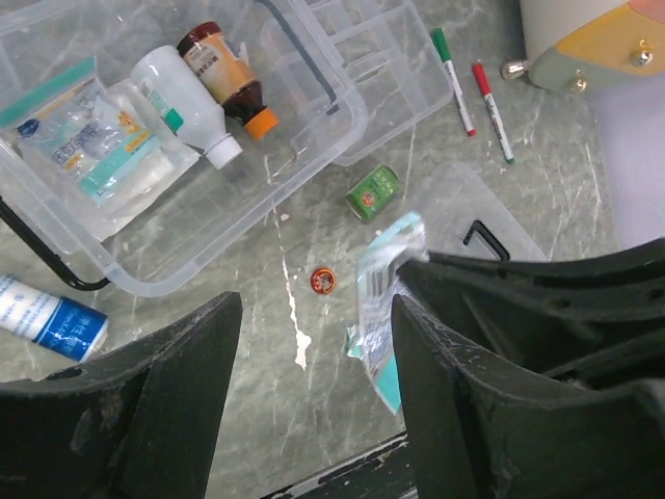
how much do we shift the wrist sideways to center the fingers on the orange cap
64 mm left.
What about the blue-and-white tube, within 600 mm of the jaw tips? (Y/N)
Y.
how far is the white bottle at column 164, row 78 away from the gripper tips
266 mm.
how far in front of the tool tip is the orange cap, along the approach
241 mm.
